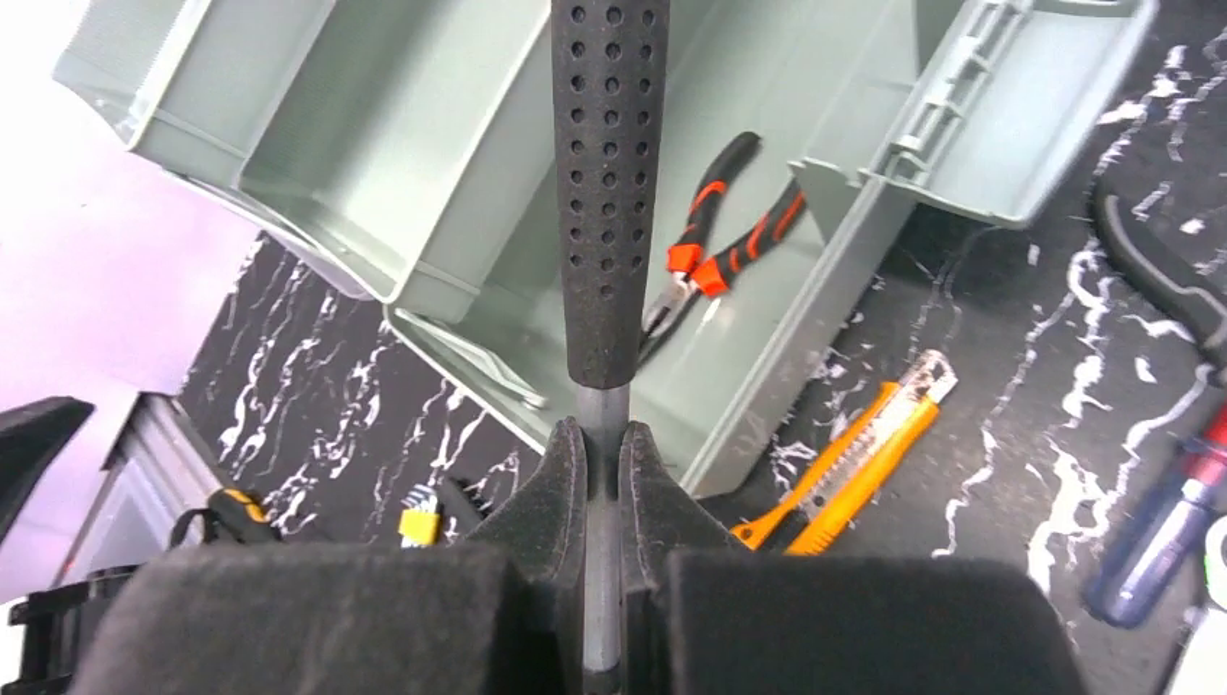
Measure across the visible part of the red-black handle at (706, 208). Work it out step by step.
Physical span ≈ 9.5 cm
Opposite edges: (673, 272), (746, 132)
Span in the image = sqrt((746 - 673)^2 + (272 - 132)^2) = 158 px
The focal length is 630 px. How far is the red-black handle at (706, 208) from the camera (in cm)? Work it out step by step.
Depth = focal length * physical span / span in the image = 630 * 9.5 / 158 = 37.9 cm
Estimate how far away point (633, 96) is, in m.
0.088
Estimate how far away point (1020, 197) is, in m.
0.225
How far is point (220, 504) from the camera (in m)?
0.527
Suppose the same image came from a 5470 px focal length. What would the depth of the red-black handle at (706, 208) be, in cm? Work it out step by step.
Depth = focal length * physical span / span in the image = 5470 * 9.5 / 158 = 328.9 cm
